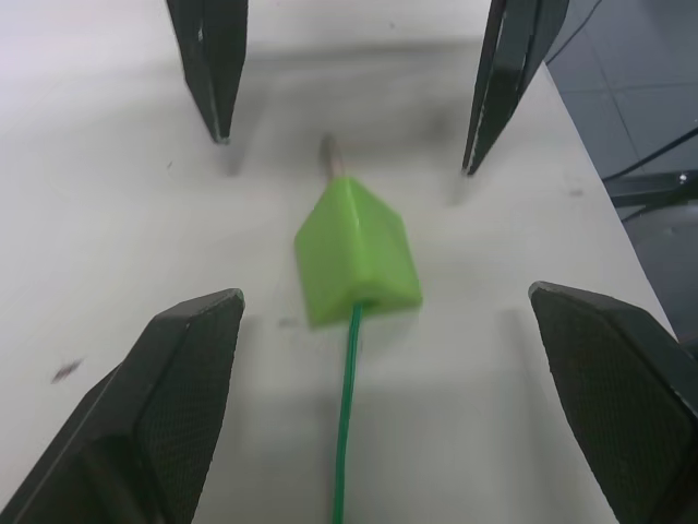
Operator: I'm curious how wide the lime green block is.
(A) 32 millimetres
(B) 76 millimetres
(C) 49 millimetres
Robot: A
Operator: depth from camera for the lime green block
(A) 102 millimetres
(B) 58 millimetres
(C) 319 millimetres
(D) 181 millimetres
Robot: A
